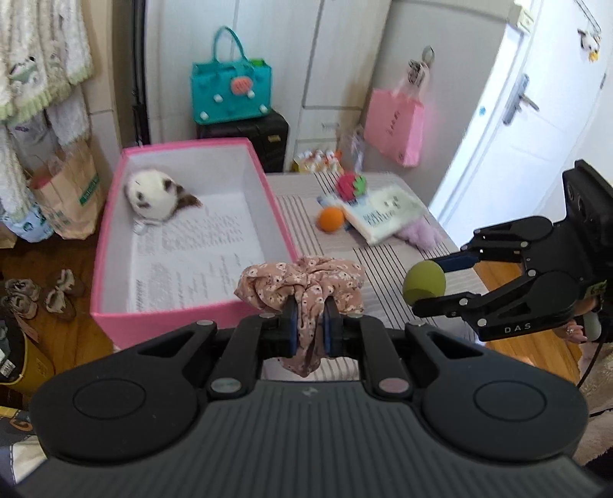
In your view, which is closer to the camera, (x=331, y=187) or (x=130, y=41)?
(x=331, y=187)

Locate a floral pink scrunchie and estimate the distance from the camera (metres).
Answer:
(303, 285), 0.144 metres

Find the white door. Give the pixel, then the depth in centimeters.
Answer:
[517,146], 92.1 centimeters

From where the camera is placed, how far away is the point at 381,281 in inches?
16.56

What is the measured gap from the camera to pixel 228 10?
78.5cm

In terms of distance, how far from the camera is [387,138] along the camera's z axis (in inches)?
44.46

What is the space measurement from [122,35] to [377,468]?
1.434 meters

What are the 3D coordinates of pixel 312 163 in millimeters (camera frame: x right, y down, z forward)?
(18, -376, 1442)

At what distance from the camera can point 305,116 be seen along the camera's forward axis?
1.290 metres

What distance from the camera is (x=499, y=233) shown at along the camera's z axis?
234 millimetres

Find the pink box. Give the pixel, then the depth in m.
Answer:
(115,245), 0.282 m

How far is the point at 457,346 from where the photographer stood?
77 millimetres

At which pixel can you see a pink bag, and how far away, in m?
(395, 126), 1.076 m

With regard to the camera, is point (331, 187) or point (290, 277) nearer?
point (290, 277)

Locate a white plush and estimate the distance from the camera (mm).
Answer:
[153,195], 356 mm

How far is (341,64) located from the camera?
3.752ft

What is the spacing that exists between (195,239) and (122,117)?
1.087 meters

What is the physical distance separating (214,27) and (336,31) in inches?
20.61

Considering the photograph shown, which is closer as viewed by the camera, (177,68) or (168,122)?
(177,68)

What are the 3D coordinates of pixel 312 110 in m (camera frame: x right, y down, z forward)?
(0.018, -0.602, 1.278)

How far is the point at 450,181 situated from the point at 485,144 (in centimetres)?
21.0

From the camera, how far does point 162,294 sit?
0.328 metres
